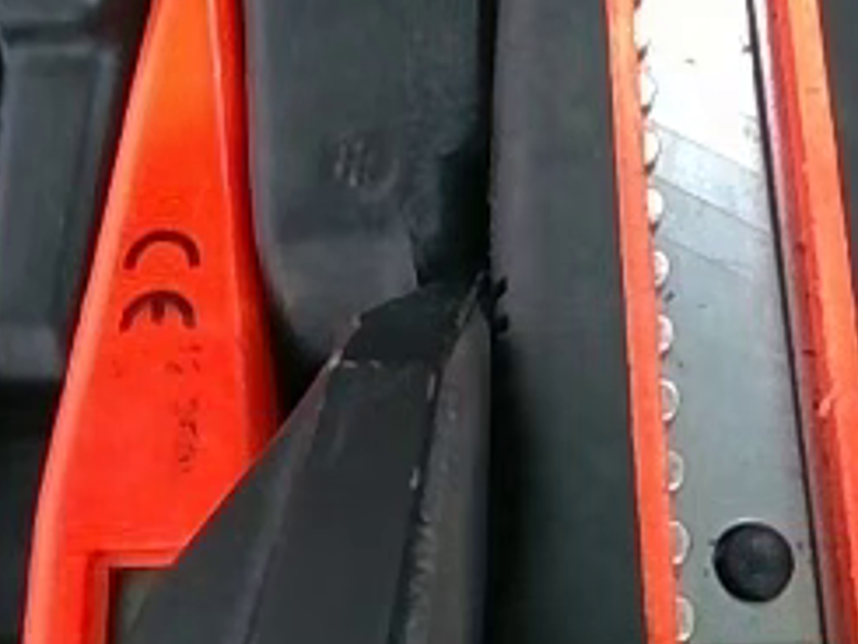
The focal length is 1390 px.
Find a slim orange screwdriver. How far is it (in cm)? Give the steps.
Location: (173, 379)
Edges: (73, 351), (276, 393)
Span in the image = √((276 - 73)² + (393 - 351)²) = 207 px
Physical span ≈ 1.4 cm
Distance from the camera = focal length × physical span / span in the image = 1390 × 1.4 / 207 = 9.4 cm
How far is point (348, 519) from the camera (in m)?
0.066
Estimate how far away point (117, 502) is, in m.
0.094
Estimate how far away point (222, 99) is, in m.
0.106
